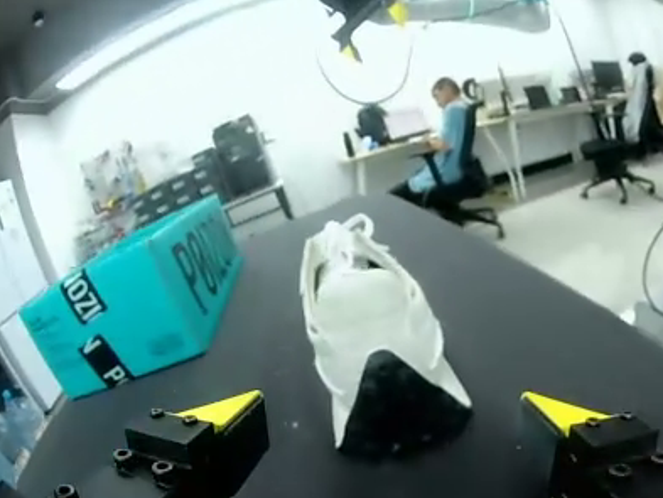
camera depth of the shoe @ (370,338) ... 7.0 inches
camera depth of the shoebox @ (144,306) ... 15.3 inches
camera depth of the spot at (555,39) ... 117.1 inches
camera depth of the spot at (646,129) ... 80.7 inches
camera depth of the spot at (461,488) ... 6.0 inches
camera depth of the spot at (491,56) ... 119.0 inches
